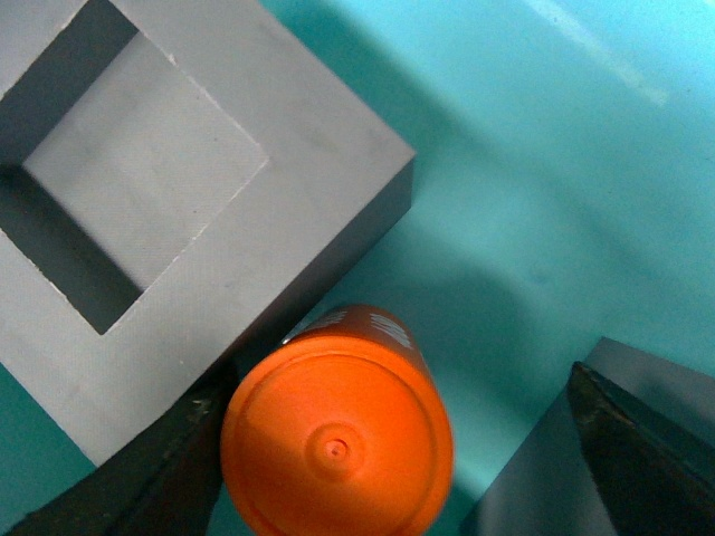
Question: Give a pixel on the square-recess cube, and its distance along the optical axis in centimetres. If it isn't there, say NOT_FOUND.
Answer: (168, 213), 9.9cm

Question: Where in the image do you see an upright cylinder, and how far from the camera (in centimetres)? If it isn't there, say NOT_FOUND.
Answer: (335, 441), 8.4cm

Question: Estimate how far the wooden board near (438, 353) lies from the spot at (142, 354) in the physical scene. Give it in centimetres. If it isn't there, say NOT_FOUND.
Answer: NOT_FOUND

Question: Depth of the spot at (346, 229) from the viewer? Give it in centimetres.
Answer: It's 8.7cm away.

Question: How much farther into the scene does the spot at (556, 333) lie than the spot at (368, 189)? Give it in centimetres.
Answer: About 7.3cm.

